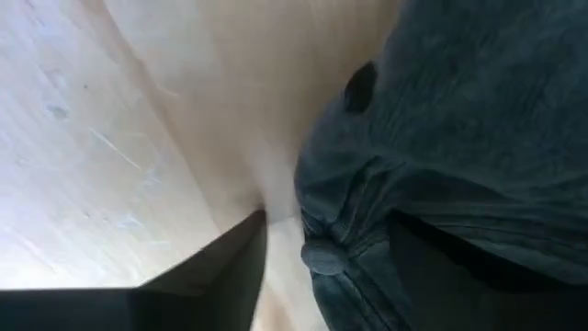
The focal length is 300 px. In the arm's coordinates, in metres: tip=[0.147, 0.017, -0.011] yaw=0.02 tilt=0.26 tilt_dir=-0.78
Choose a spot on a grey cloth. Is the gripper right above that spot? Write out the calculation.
Grey cloth: pixel (447, 139)
Spot straight below the gripper: (323, 220)
Gap right in the image ≈ 0.029 m
Gap up in the image ≈ 0.037 m
Image right, in the arm's axes = (cos(yaw), sin(yaw)) = (cos(0.02), sin(0.02)) = (1.000, 0.020)
Image up, in the arm's axes = (-sin(yaw), cos(yaw)) = (-0.020, 1.000)
Move = gap right · image right + gap up · image up = 0.029 · (1.000, 0.020) + 0.037 · (-0.020, 1.000) = (0.028, 0.038) m
New position = tip + move = (0.147, 0.017) + (0.028, 0.038) = (0.175, 0.055) m
Length of the move = √(0.028² + 0.038²) = 0.047 m
Lined up (within 0.02 m)? 0.047 ≥ 0.02, so no
